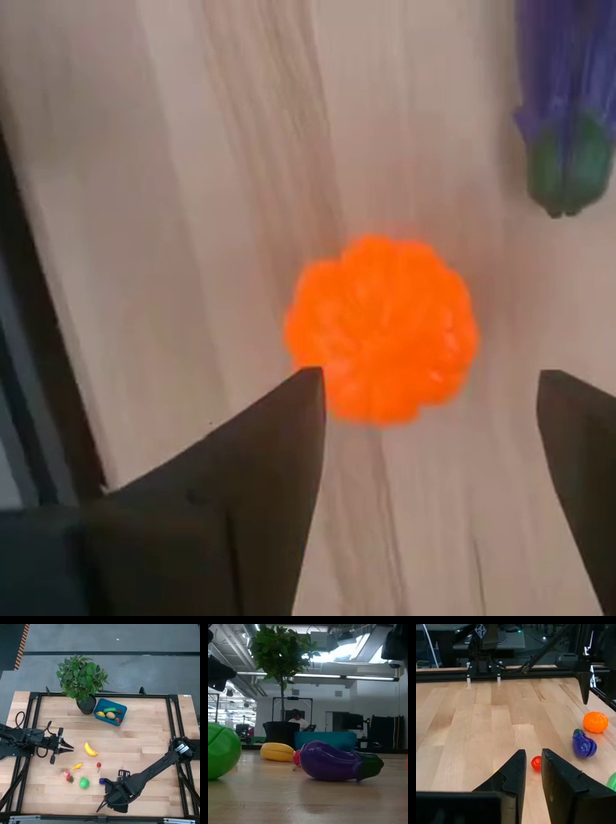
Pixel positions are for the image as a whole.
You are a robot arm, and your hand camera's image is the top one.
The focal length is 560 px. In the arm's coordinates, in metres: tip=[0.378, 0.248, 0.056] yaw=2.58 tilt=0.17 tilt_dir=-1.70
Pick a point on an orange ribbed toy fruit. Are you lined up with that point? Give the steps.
Orange ribbed toy fruit: at (382, 325)
Where the gripper would land: (439, 357)
Error right in the image ≈ -0.013 m
Error up in the image ≈ 0.008 m
Image right, in the arm's axes = (cos(yaw), sin(yaw)) = (cos(2.58), sin(2.58)) = (-0.846, 0.533)
Image up, in the arm's axes = (-sin(yaw), cos(yaw)) = (-0.533, -0.846)
Move = error right · image right + error up · image up = -0.013 · (-0.846, 0.533) + 0.008 · (-0.533, -0.846) = (0.007, -0.014) m
New position = tip + move = (0.378, 0.248) + (0.007, -0.014) = (0.385, 0.234) m
Length of the move = √(0.007² + (-0.014)²) = 0.016 m
Lined up (within 0.02 m)? 0.016 < 0.02, so yes
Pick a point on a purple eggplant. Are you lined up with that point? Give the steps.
Purple eggplant: at (586, 86)
Where the gripper would land: (439, 357)
Error right in the image ≈ 0.033 m
Error up in the image ≈ 0.063 m
Image right, in the arm's axes = (cos(yaw), sin(yaw)) = (cos(2.58), sin(2.58)) = (-0.846, 0.533)
Image up, in the arm's axes = (-sin(yaw), cos(yaw)) = (-0.533, -0.846)
Move = error right · image right + error up · image up = 0.033 · (-0.846, 0.533) + 0.063 · (-0.533, -0.846) = (-0.061, -0.036) m
New position = tip + move = (0.378, 0.248) + (-0.061, -0.036) = (0.317, 0.212) m
Length of the move = √((-0.061)² + (-0.036)²) = 0.071 m
Lined up (within 0.02 m)? 0.071 ≥ 0.02, so no
